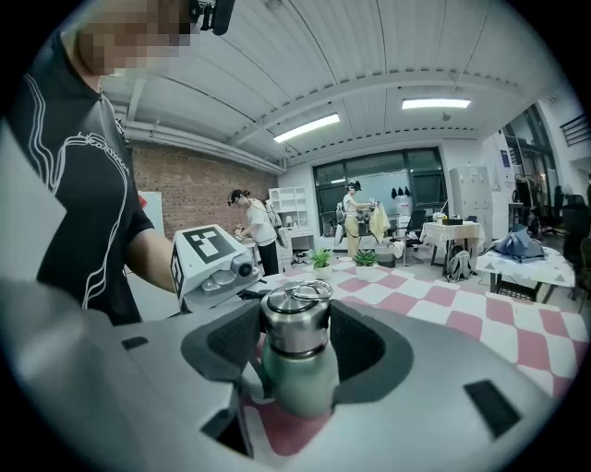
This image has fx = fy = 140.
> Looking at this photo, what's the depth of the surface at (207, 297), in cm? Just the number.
12.3
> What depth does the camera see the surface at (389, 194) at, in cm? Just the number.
307.8
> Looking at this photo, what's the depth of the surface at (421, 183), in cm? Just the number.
260.0
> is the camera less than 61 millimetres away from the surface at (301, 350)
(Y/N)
N
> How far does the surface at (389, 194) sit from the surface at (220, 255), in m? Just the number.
3.964
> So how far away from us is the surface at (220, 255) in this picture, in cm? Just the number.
14.8
